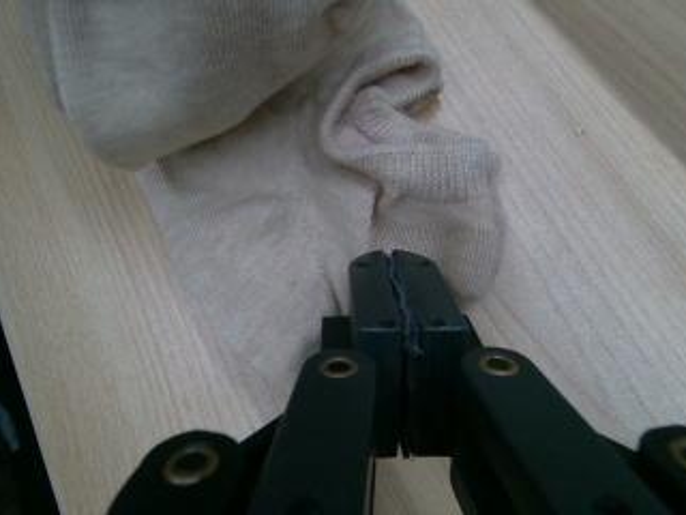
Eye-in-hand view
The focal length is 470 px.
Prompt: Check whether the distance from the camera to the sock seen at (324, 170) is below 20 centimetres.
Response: Yes.

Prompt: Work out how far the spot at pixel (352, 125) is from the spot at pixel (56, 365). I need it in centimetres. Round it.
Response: 9 centimetres.

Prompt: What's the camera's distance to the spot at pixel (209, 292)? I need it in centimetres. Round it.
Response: 12 centimetres.

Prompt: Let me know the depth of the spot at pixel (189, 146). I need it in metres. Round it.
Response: 0.12 metres.

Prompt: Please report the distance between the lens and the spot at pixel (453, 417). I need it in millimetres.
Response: 65 millimetres.

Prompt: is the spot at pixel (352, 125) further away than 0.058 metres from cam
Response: Yes.

